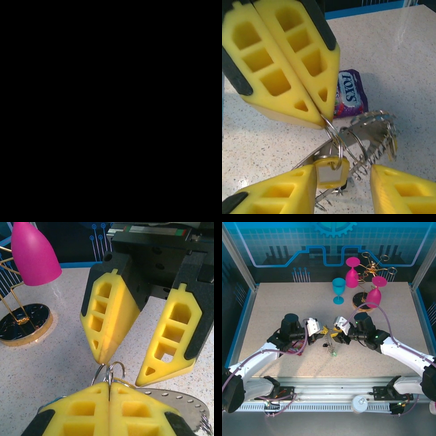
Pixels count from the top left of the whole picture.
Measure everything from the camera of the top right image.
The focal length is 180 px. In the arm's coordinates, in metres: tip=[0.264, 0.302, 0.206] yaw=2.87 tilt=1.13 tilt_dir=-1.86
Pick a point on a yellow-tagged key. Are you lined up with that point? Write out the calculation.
Yellow-tagged key: pixel (327, 173)
Spot straight below the gripper: (343, 178)
Gap right in the image ~ -0.009 m
Gap up in the image ~ 0.003 m
Image right, in the arm's axes = (cos(yaw), sin(yaw)) = (cos(2.87), sin(2.87)) = (-0.963, 0.268)
Image up, in the arm's axes = (-sin(yaw), cos(yaw)) = (-0.268, -0.963)
Move = gap right * image right + gap up * image up = -0.009 * (-0.963, 0.268) + 0.003 * (-0.268, -0.963) = (0.008, -0.005) m
Target = tip + move = (0.264, 0.302) + (0.008, -0.005) = (0.272, 0.297) m
Length of the move = sqrt(0.008**2 + (-0.005)**2) = 0.009 m
Lined up (within 0.02 m)? 0.009 < 0.02, so yes
